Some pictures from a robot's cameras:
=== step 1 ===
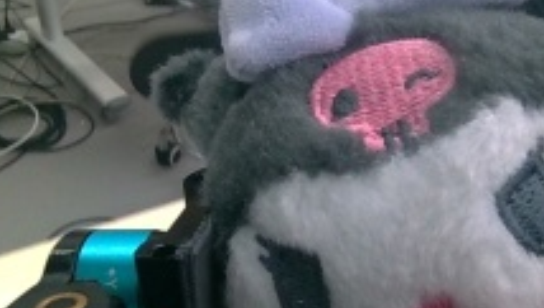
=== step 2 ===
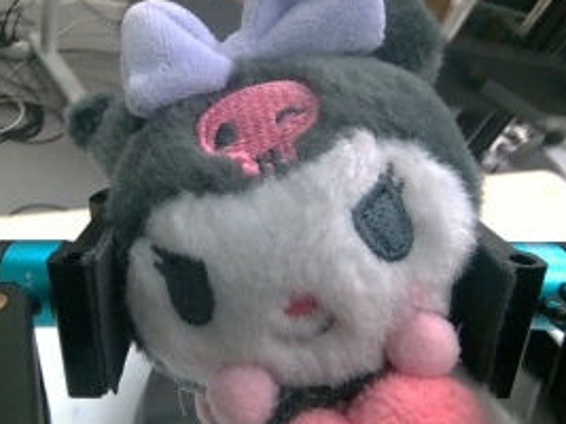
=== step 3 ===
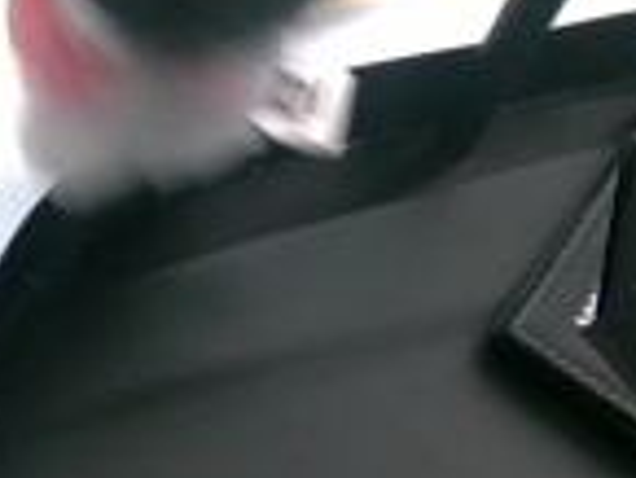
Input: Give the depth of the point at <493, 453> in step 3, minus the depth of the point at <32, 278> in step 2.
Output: 0.141m
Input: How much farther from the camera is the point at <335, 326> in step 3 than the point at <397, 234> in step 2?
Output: 0.153m
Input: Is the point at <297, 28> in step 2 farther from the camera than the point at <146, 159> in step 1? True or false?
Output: false
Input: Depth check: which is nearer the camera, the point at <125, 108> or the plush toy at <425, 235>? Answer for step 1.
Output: the plush toy at <425, 235>
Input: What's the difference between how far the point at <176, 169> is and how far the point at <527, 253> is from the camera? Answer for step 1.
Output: 1.346m
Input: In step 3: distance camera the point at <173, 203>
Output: 0.222m
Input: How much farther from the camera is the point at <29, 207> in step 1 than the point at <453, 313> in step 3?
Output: 1.048m
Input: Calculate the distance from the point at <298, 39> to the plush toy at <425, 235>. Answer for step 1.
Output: 0.033m
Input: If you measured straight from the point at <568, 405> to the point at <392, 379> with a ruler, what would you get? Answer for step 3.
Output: 0.041m
